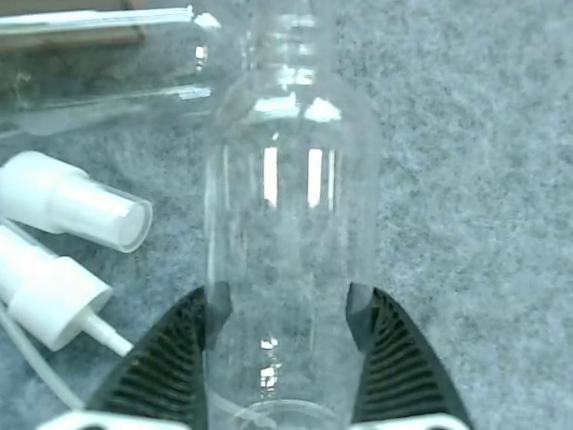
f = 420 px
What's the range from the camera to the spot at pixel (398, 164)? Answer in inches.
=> Its depth is about 6.0 inches.
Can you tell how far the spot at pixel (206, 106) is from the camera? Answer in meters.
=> It's 0.155 meters away.
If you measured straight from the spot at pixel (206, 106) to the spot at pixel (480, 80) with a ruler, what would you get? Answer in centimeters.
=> 10.5 centimeters or so.
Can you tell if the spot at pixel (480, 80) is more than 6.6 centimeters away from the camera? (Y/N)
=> Y
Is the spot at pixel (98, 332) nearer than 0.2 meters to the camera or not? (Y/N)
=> Y
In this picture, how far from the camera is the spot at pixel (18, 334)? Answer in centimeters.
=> Roughly 13.2 centimeters from the viewpoint.
